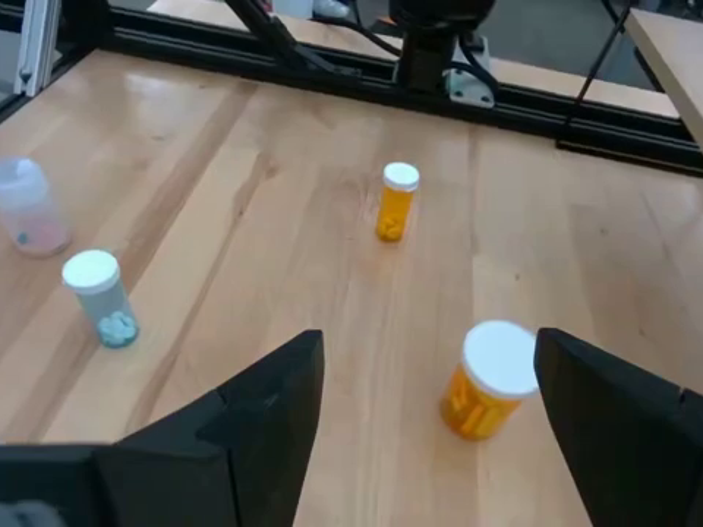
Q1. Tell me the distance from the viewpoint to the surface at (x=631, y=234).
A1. 16.5 in

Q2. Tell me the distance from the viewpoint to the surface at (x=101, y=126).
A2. 17.3 in

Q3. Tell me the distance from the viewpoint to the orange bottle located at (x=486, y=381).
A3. 9.1 in

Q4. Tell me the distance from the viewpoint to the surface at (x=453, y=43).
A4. 19.0 in

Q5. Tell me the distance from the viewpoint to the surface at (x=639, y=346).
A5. 13.2 in

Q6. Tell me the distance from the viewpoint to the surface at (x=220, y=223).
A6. 14.7 in

